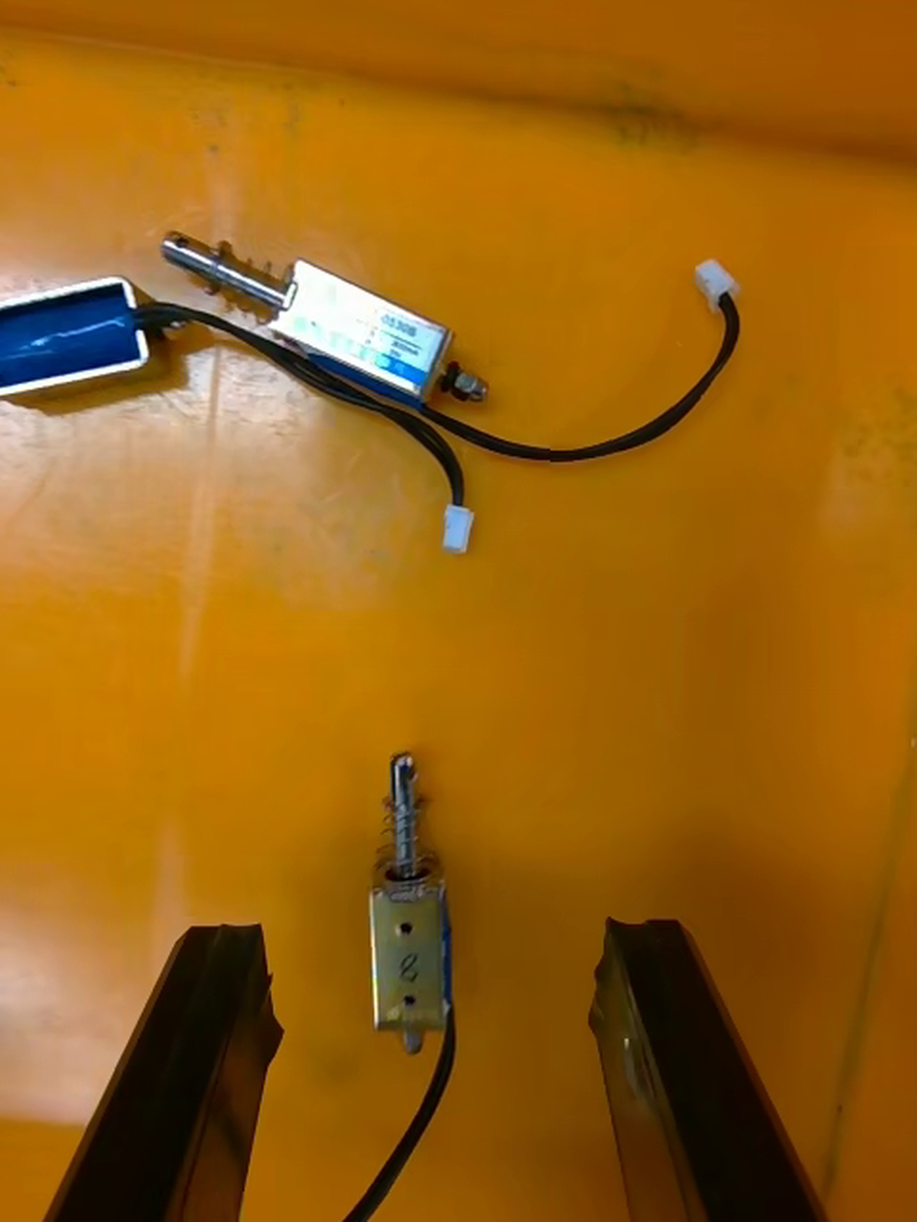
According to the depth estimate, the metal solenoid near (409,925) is 5.6 inches from the camera.
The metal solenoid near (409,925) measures 0.5 inches across.
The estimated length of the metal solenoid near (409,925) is 2.3 inches.
